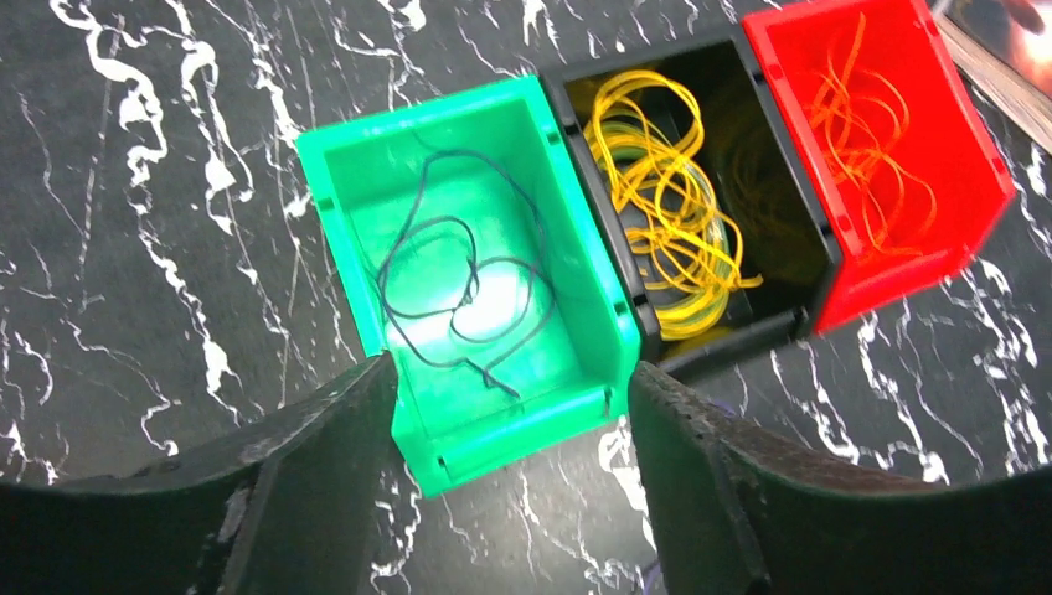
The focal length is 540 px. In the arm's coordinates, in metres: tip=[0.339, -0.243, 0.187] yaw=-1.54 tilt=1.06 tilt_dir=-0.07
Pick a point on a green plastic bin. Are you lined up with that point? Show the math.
Green plastic bin: at (469, 427)
Spot straight below the gripper: (464, 382)
Gap right in the picture ~ 0.002 m
Gap up in the picture ~ -0.024 m
Picture right, in the arm's axes = (cos(yaw), sin(yaw)) = (cos(-1.54), sin(-1.54)) = (0.031, -1.000)
Picture up, in the arm's axes = (-sin(yaw), cos(yaw)) = (1.000, 0.031)
Move = gap right * picture right + gap up * picture up = 0.002 * (0.031, -1.000) + (-0.024) * (1.000, 0.031) = (-0.024, -0.003) m
Target = tip + move = (0.339, -0.243) + (-0.024, -0.003) = (0.315, -0.246) m
Length of the move = sqrt((-0.024)**2 + (-0.003)**2) = 0.024 m
Lined up (within 0.02 m)? 0.024 >= 0.02, so no
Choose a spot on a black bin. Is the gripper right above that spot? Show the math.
Black bin: at (751, 161)
Spot straight below the gripper: (464, 382)
Gap right in the picture ~ 0.157 m
Gap up in the picture ~ 0.123 m
Picture right, in the arm's axes = (cos(yaw), sin(yaw)) = (cos(-1.54), sin(-1.54)) = (0.031, -1.000)
Picture up, in the arm's axes = (-sin(yaw), cos(yaw)) = (1.000, 0.031)
Move = gap right * picture right + gap up * picture up = 0.157 * (0.031, -1.000) + 0.123 * (1.000, 0.031) = (0.128, -0.153) m
Target = tip + move = (0.339, -0.243) + (0.128, -0.153) = (0.467, -0.396) m
Length of the move = sqrt(0.128**2 + (-0.153)**2) = 0.199 m
Lined up (within 0.02 m)? 0.199 >= 0.02, so no
